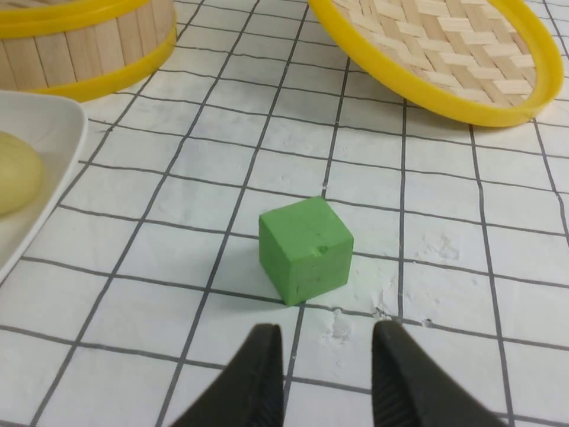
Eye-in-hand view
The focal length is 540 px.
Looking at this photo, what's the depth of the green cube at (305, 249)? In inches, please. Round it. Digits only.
10
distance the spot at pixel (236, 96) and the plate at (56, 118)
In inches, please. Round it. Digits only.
5
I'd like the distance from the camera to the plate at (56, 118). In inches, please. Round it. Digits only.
13
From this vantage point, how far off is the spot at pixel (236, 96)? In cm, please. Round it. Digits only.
40
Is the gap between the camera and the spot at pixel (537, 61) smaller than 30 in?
Yes.
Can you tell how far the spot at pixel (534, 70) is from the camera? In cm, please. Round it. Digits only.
43
